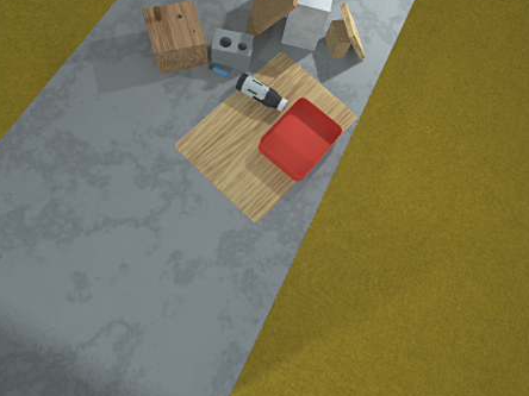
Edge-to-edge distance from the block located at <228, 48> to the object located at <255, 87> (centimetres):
2.6
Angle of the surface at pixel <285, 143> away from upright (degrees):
90
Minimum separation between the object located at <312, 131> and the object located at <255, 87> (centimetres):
1.0
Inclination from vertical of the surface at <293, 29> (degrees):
0
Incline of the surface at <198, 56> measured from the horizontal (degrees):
90
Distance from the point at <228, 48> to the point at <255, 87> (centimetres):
11.1
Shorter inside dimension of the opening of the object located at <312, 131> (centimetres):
12.8
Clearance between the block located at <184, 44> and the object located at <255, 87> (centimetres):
9.6
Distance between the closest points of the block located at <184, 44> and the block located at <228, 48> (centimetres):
1.0
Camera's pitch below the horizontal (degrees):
75
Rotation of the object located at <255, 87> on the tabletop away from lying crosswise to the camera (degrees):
30
